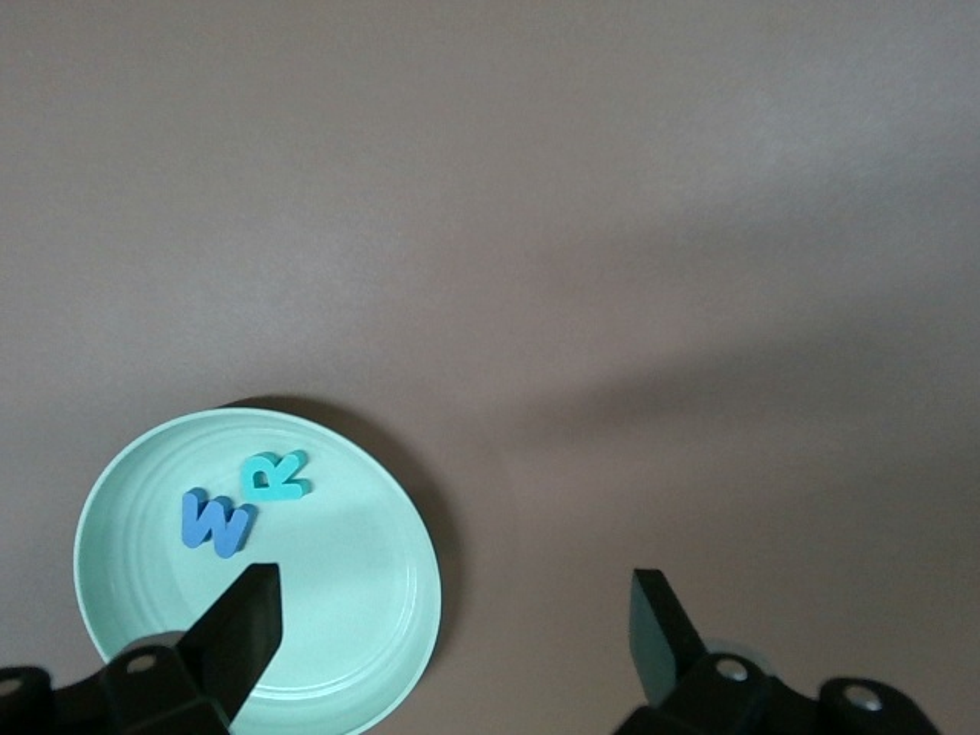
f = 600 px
Input: Could you tell me how far to the left or right the mint green plate at pixel <348, 544> is from the fingers?
A. 72 mm left B. 72 mm right
Output: A
Input: What's the approach distance from the fingertips to the mint green plate at pixel <348, 544>?
A. 412 mm B. 259 mm C. 163 mm D. 654 mm
Output: C
